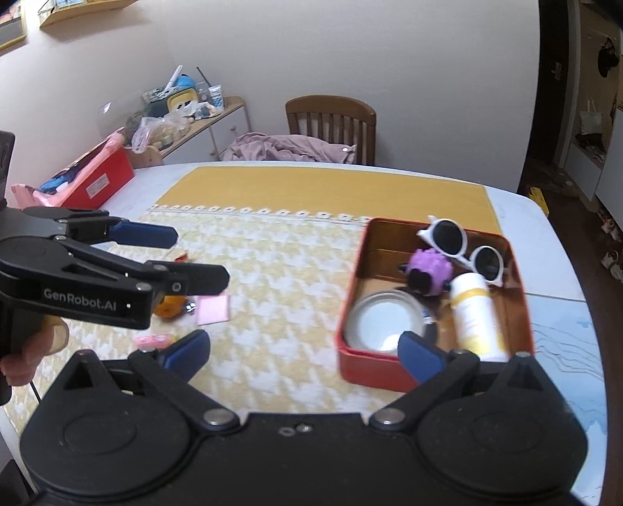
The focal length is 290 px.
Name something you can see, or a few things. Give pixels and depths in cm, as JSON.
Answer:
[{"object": "red tin box", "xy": [352, 360], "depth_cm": 23.1}, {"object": "purple spiky toy", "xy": [430, 271], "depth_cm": 28.8}, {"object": "wooden chair", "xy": [331, 121], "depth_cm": 111.0}, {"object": "pink clip", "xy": [153, 341], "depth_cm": 30.4}, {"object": "round white lid", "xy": [384, 319], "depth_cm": 26.6}]

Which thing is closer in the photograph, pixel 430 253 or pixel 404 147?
pixel 430 253

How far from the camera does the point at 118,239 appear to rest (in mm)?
191

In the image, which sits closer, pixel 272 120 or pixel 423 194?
pixel 423 194

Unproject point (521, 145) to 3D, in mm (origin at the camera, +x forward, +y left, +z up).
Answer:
(925, -944, 526)

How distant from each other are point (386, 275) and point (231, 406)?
240 millimetres

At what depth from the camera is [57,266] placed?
90 mm

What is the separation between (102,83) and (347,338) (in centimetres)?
116.7

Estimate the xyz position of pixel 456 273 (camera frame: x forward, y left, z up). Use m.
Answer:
(0.307, -0.176, -0.008)

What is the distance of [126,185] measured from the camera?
72.4 cm

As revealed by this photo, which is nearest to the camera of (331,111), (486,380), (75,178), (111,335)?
(486,380)

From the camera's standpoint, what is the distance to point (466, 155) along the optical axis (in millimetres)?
1061

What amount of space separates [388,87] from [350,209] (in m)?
0.850

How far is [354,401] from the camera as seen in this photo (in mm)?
250

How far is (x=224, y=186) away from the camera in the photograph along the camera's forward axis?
1.917 feet

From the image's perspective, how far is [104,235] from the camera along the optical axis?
181 mm

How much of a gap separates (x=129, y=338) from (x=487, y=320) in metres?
0.421

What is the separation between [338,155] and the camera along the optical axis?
0.932 metres
